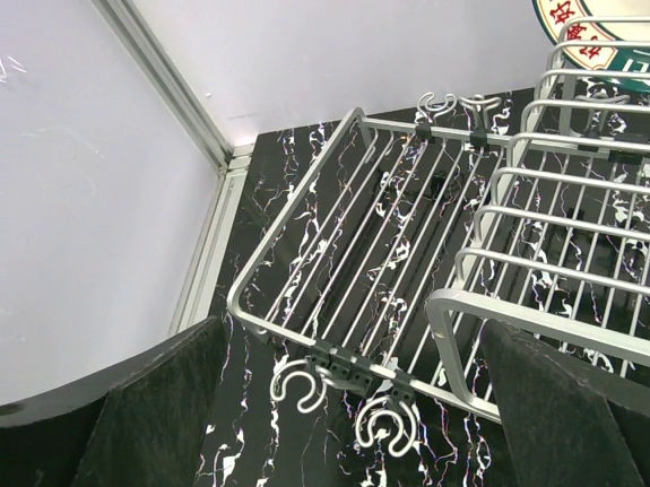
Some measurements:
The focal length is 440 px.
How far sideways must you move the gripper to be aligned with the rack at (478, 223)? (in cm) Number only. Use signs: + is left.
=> -6.8
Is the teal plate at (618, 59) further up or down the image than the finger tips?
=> up
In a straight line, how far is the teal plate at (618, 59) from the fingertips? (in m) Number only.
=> 0.310
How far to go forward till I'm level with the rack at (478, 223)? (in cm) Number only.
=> 10.7
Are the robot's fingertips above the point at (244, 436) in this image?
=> yes
